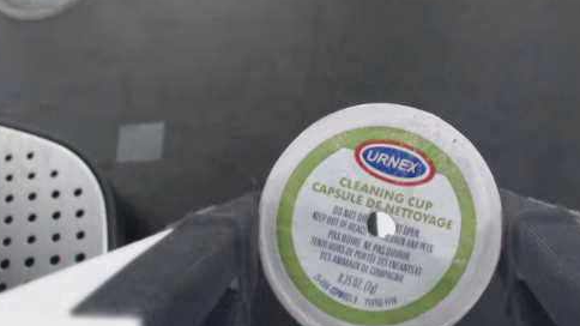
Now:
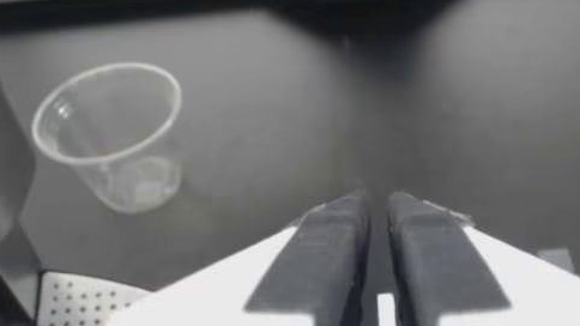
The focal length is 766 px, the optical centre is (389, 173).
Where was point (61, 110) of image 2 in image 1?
out of view
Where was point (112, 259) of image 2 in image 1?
[2, 85]
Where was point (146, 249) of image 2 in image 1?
[50, 72]
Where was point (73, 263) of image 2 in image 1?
out of view
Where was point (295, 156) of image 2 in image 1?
out of view
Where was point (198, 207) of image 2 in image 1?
[122, 11]
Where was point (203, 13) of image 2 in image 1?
out of view
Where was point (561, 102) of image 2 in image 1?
out of view
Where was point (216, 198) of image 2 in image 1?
out of view
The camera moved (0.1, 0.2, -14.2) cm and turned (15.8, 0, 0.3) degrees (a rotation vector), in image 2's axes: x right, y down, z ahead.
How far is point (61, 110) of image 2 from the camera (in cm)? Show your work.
In image 1: out of view, so can't triangulate
Depth ≈ 50.2 cm
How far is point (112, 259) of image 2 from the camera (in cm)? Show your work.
In image 1: (2, 85)
Lens distortion: small
Corrected for the turn = (2, 85) rotated by (-15.8, 0, -0.3) degrees = (-1, 300)
Disparity in x = -1 - 112 = -113 px
Pixels from centre = -1 - 389 = -390 px
Depth = (focal length × move right - pixels from centre × move ahead) / disparity = (766 × 0.1 - (-390) × (-14.2)) / (-113) = (76.6 - 5538) / (-113) = -5461.4 / (-113) = 48.3 cm
